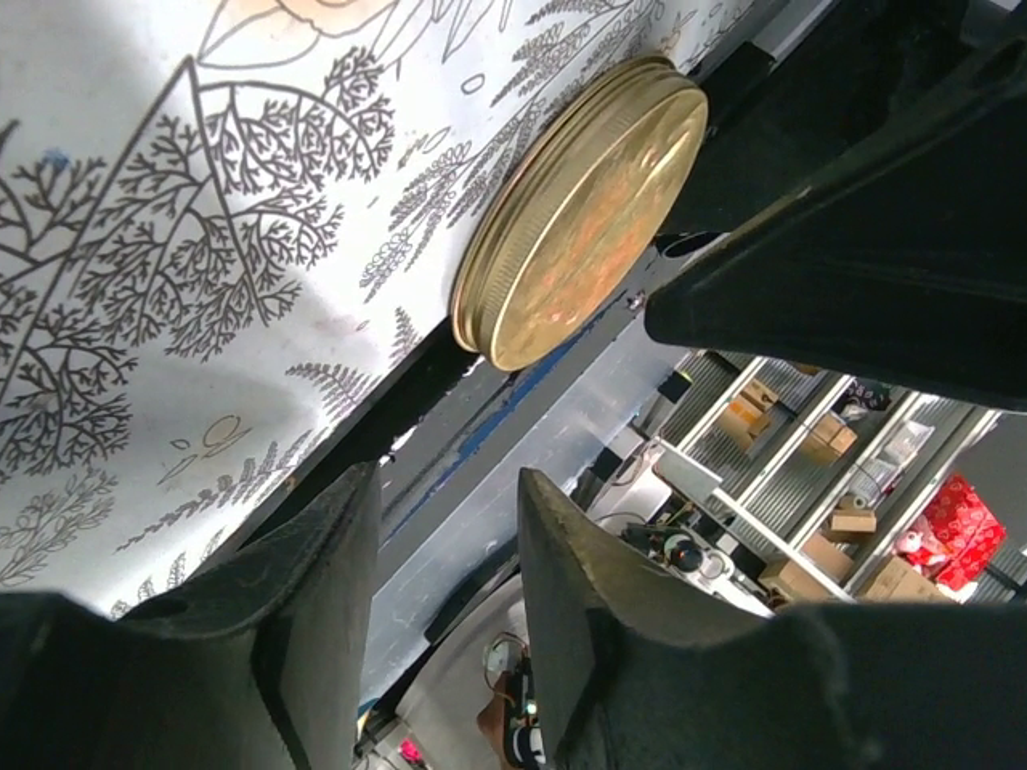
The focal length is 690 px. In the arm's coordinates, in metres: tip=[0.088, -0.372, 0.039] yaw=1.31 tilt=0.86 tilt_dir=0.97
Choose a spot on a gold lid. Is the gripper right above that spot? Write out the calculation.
Gold lid: pixel (565, 233)
Spot straight below the gripper: (355, 398)
Error right in the picture ≈ 0.053 m
Error up in the picture ≈ 0.023 m
Picture right, in the arm's axes = (cos(yaw), sin(yaw)) = (cos(1.31), sin(1.31)) = (0.258, 0.966)
Picture up, in the arm's axes = (-sin(yaw), cos(yaw)) = (-0.966, 0.258)
Move = error right × picture right + error up × picture up = 0.053 × (0.258, 0.966) + 0.023 × (-0.966, 0.258) = (-0.009, 0.057) m
New position = tip + move = (0.088, -0.372) + (-0.009, 0.057) = (0.079, -0.315) m
Length of the move = √((-0.009)² + 0.057²) = 0.058 m
Lined up (within 0.02 m)? 0.058 ≥ 0.02, so no
